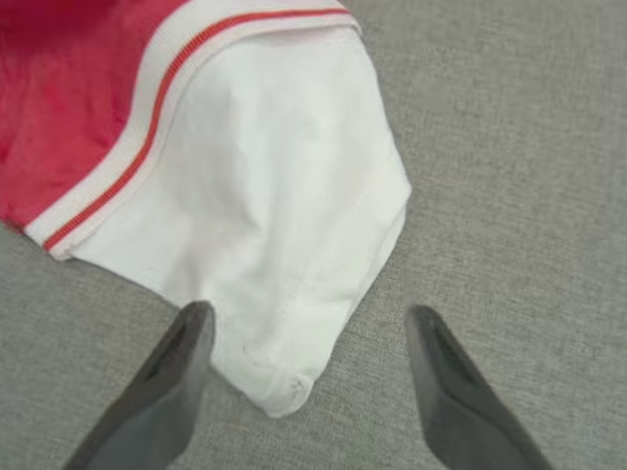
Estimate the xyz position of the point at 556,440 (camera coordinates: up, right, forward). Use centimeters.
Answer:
(-6.4, 7.6, 14.8)

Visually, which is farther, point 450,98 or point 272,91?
point 450,98

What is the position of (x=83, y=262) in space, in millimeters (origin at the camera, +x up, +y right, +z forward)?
(-10, -78, 159)

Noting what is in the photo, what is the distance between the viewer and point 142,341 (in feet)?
0.495

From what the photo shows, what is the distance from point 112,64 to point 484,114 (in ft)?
0.450

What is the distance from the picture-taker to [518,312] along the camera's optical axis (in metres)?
0.161

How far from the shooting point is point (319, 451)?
143 mm

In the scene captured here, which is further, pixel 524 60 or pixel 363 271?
pixel 524 60

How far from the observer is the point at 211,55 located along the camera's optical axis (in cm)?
14.5

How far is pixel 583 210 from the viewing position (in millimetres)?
177

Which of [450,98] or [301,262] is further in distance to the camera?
[450,98]

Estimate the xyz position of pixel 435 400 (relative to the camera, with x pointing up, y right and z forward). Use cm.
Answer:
(-2.9, 2.1, 8.2)

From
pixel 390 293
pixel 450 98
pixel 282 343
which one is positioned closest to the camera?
pixel 282 343

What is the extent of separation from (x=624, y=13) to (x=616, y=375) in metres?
0.161

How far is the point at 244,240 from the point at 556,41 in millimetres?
162

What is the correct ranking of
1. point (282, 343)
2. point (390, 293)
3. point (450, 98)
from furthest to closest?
point (450, 98)
point (390, 293)
point (282, 343)

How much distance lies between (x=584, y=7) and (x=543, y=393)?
170mm

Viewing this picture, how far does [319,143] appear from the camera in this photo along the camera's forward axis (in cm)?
15.0

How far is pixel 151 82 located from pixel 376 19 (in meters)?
0.101

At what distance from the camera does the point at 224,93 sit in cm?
14.3

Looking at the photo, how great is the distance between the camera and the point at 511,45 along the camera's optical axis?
20.5 centimetres

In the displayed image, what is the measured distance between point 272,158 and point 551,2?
0.520 ft

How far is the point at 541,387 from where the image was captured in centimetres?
15.3
